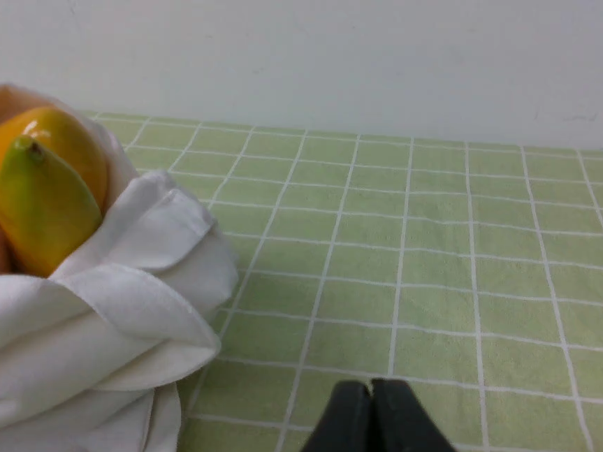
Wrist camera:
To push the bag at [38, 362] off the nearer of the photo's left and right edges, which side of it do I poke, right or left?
Right.
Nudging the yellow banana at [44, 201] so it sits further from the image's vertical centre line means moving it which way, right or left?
Left.
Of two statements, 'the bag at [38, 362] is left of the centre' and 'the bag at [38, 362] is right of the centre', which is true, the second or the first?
The first.
